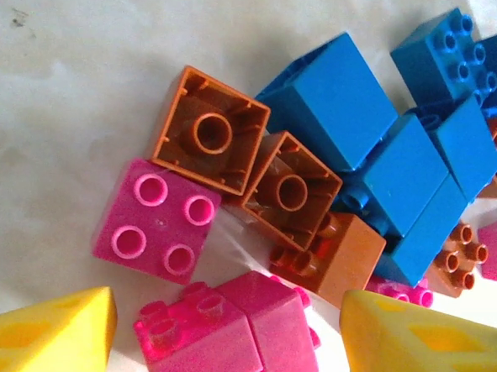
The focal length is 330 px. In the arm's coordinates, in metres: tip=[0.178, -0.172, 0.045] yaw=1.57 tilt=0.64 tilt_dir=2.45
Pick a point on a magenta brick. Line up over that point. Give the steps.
Magenta brick: pixel (157, 222)
Where the gripper would land: (213, 294)
Offset right in the image ~ -0.017 m
Offset up in the image ~ 0.023 m
Image right, in the arm's axes = (cos(yaw), sin(yaw)) = (cos(1.57), sin(1.57)) = (0.001, 1.000)
Image up, in the arm's axes = (-sin(yaw), cos(yaw)) = (-1.000, 0.001)
Move = offset right * image right + offset up * image up = -0.017 * (0.001, 1.000) + 0.023 * (-1.000, 0.001) = (-0.023, -0.017) m
Target = tip + move = (0.178, -0.172) + (-0.023, -0.017) = (0.155, -0.189) m
Distance to move = sqrt((-0.023)**2 + (-0.017)**2) = 0.029 m
Lined up before the move (within 0.02 m)? 0.029 >= 0.02, so no
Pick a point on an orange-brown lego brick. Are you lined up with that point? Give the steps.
Orange-brown lego brick: pixel (338, 264)
Where the gripper would land: (213, 294)
Offset right in the image ~ 0.044 m
Offset up in the image ~ 0.008 m
Image right, in the arm's axes = (cos(yaw), sin(yaw)) = (cos(1.57), sin(1.57)) = (0.001, 1.000)
Image up, in the arm's axes = (-sin(yaw), cos(yaw)) = (-1.000, 0.001)
Move = offset right * image right + offset up * image up = 0.044 * (0.001, 1.000) + 0.008 * (-1.000, 0.001) = (-0.008, 0.044) m
Target = tip + move = (0.178, -0.172) + (-0.008, 0.044) = (0.170, -0.128) m
Distance to move = sqrt((-0.008)**2 + 0.044**2) = 0.045 m
Lined up (within 0.02 m)? 0.045 >= 0.02, so no
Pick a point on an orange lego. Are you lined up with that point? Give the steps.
Orange lego: pixel (292, 188)
Where the gripper would land: (213, 294)
Offset right in the image ~ 0.033 m
Offset up in the image ~ 0.034 m
Image right, in the arm's axes = (cos(yaw), sin(yaw)) = (cos(1.57), sin(1.57)) = (0.001, 1.000)
Image up, in the arm's axes = (-sin(yaw), cos(yaw)) = (-1.000, 0.001)
Move = offset right * image right + offset up * image up = 0.033 * (0.001, 1.000) + 0.034 * (-1.000, 0.001) = (-0.034, 0.033) m
Target = tip + move = (0.178, -0.172) + (-0.034, 0.033) = (0.144, -0.139) m
Distance to move = sqrt((-0.034)**2 + 0.033**2) = 0.047 m
Lined up (within 0.02 m)? 0.047 >= 0.02, so no
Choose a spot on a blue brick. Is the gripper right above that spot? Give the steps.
Blue brick: pixel (327, 97)
Where the gripper would land: (213, 294)
Offset right in the image ~ 0.038 m
Offset up in the image ~ 0.065 m
Image right, in the arm's axes = (cos(yaw), sin(yaw)) = (cos(1.57), sin(1.57)) = (0.001, 1.000)
Image up, in the arm's axes = (-sin(yaw), cos(yaw)) = (-1.000, 0.001)
Move = offset right * image right + offset up * image up = 0.038 * (0.001, 1.000) + 0.065 * (-1.000, 0.001) = (-0.065, 0.038) m
Target = tip + move = (0.178, -0.172) + (-0.065, 0.038) = (0.113, -0.134) m
Distance to move = sqrt((-0.065)**2 + 0.038**2) = 0.075 m
Lined up (within 0.02 m)? 0.075 >= 0.02, so no
